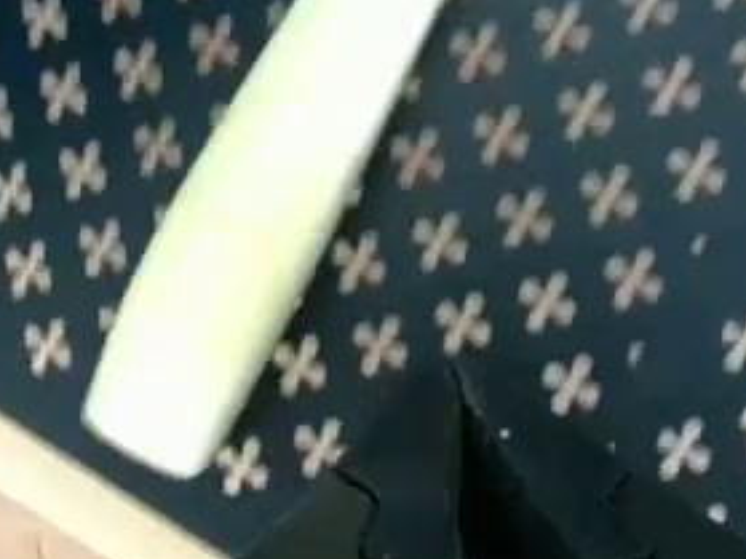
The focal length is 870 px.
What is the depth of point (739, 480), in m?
0.11
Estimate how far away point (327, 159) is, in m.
0.11
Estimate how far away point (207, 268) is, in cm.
10.9
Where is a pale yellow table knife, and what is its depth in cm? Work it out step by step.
Pixel: (255, 215)
Edge pixels: (254, 65), (380, 130)
Span in pixels = sqrt((380 - 254)**2 + (130 - 65)**2) = 142 px
Real span ~ 1.8 cm
Distance from the camera = focal length * real span / span in pixels = 870 * 1.8 / 142 = 11.0 cm
